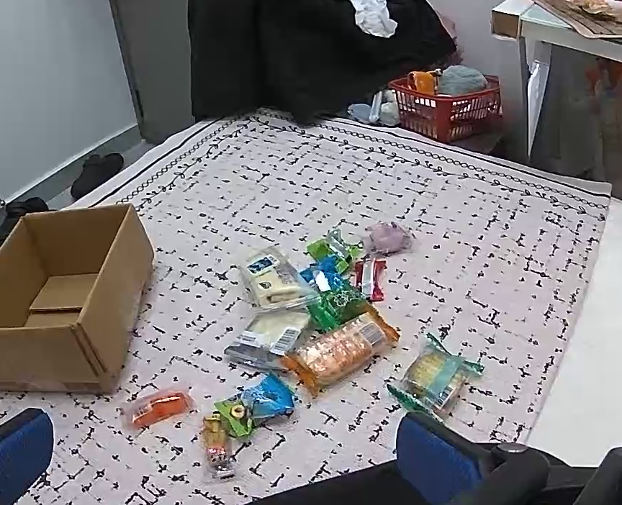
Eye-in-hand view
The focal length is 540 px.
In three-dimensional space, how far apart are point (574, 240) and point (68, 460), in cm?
About 61.2cm.
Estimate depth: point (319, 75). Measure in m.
Looks like 0.889m.
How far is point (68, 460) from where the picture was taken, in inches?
The depth is 16.7in.
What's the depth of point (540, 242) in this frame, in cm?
Point (540, 242) sits about 61.6cm away.
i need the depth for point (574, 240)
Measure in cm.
Somewhere near 61.2cm.
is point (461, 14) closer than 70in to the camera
Yes
